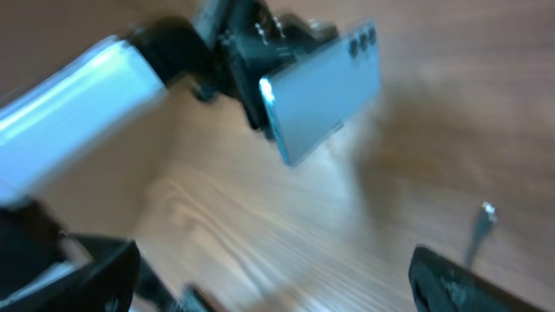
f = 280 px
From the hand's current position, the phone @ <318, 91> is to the right.
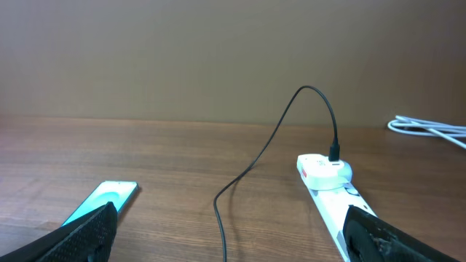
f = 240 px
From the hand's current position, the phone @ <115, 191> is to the left.
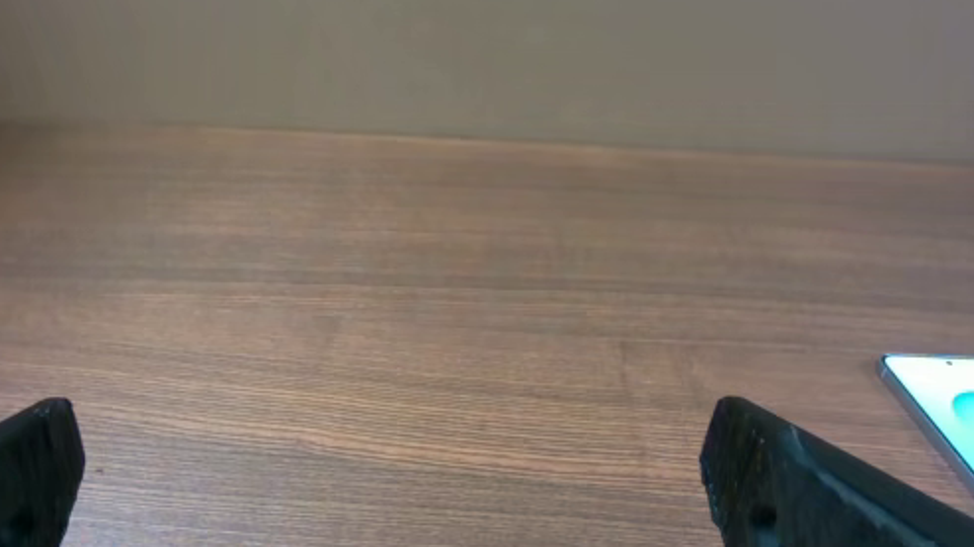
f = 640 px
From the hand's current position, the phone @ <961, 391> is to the right.
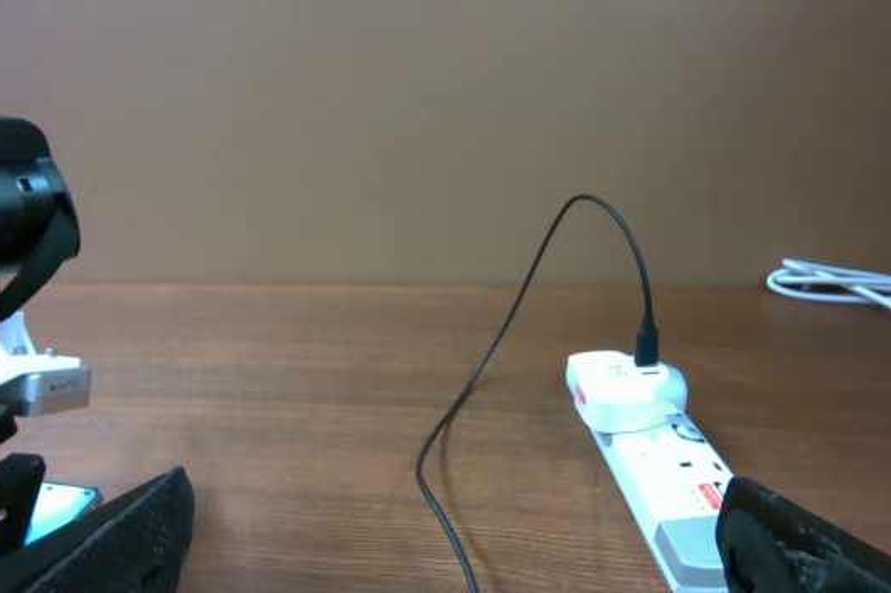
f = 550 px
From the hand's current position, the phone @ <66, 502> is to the left.
